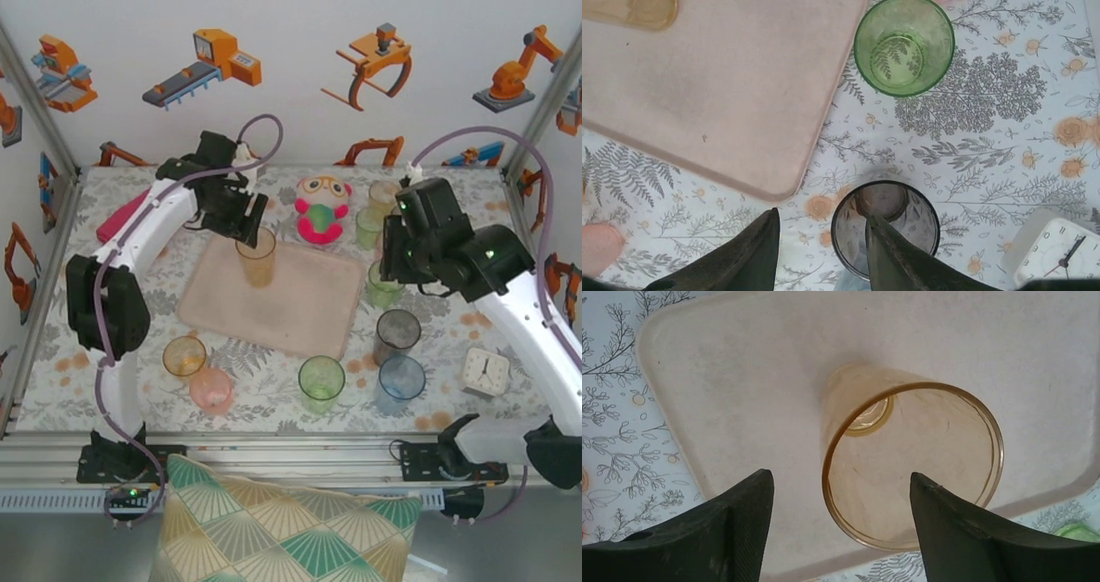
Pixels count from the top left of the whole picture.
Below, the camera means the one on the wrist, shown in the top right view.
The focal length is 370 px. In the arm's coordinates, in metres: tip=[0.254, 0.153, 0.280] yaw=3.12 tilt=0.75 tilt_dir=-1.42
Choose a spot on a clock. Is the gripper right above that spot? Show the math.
Clock: at (1070, 254)
Where the gripper would land: (861, 160)
Gap right in the picture ≈ 0.215 m
Gap up in the picture ≈ -0.088 m
Picture right, in the arm's axes = (cos(yaw), sin(yaw)) = (cos(3.12), sin(3.12)) = (-1.000, 0.022)
Picture up, in the arm's axes = (-sin(yaw), cos(yaw)) = (-0.022, -1.000)
Move = gap right × picture right + gap up × picture up = 0.215 × (-1.000, 0.022) + (-0.088) × (-0.022, -1.000) = (-0.213, 0.093) m
Goal = tip + move = (0.254, 0.153) + (-0.213, 0.093) = (0.041, 0.246) m
Distance to move = √((-0.213)² + 0.093²) = 0.232 m
Lined up (within 0.02 m)? 0.232 ≥ 0.02, so no
